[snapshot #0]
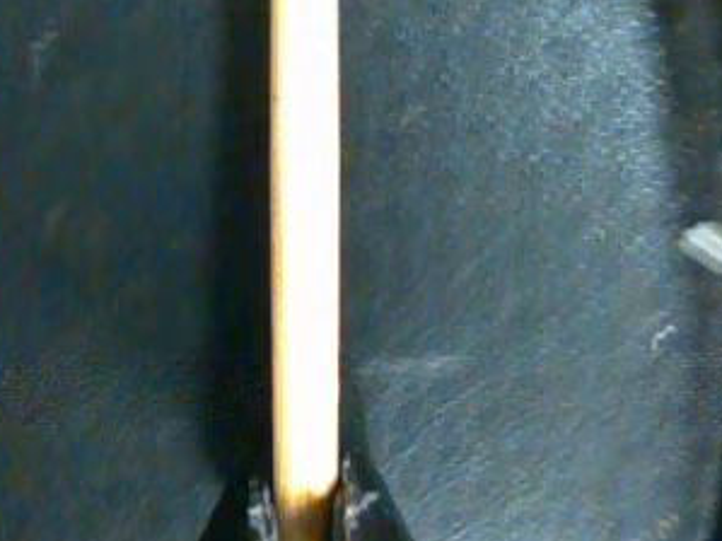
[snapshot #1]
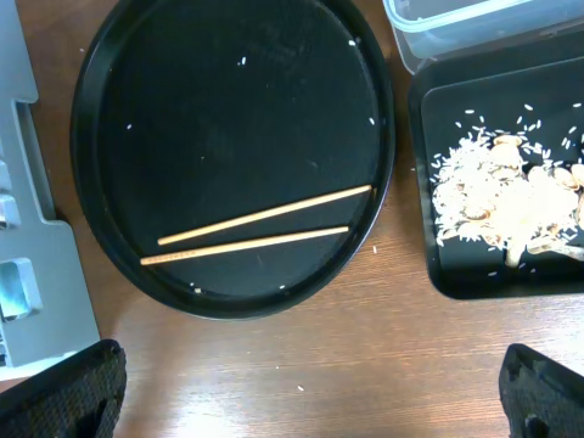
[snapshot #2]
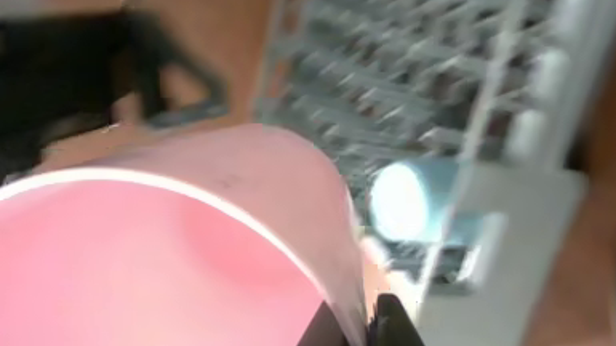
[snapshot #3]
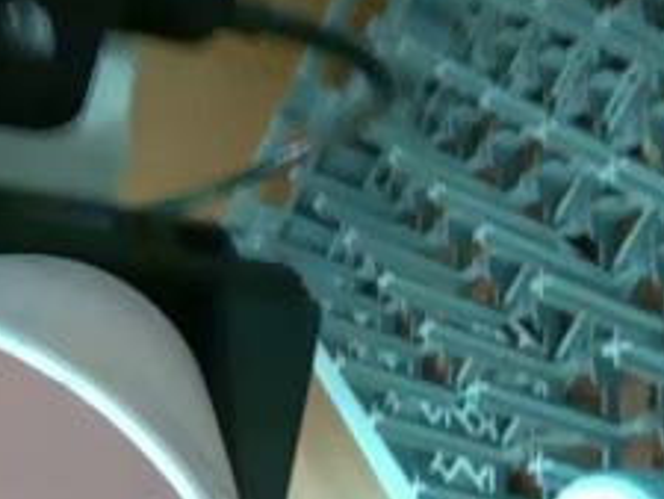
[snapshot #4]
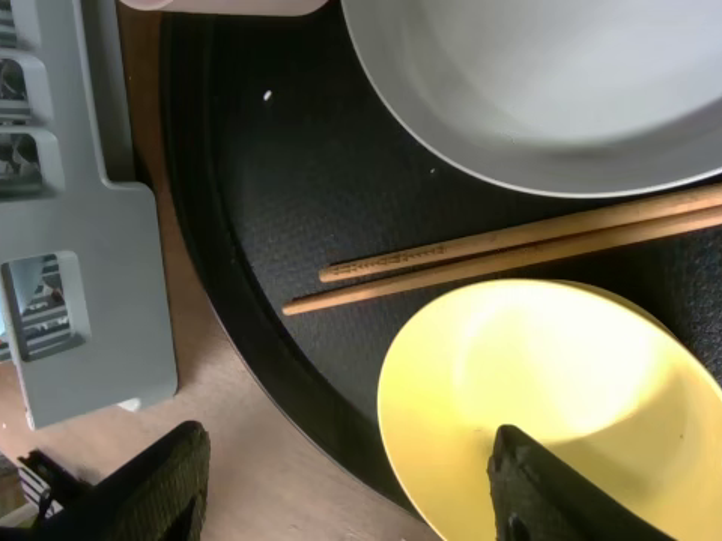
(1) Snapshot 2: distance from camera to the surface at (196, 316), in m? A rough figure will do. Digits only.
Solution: 0.15
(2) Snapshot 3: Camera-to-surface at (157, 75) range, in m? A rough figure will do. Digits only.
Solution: 0.83
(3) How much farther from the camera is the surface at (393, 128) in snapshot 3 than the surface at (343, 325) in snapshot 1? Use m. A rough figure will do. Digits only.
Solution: 0.29
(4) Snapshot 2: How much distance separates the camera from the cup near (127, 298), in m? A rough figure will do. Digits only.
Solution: 0.14
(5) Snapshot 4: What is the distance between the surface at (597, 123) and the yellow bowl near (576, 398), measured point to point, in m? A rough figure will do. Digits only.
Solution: 0.11
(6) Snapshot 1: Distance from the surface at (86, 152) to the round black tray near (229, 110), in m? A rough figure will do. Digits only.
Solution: 0.19
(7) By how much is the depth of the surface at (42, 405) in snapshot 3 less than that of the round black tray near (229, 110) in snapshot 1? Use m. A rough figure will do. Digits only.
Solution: 0.26
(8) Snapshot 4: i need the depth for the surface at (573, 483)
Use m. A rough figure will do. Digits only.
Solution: 0.07
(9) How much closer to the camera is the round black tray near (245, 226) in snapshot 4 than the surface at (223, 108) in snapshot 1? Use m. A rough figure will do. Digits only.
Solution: 0.12
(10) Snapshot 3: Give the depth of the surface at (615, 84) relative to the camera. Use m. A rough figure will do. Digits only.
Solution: 0.52
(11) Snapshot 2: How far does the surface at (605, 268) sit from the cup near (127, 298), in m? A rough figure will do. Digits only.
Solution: 0.31
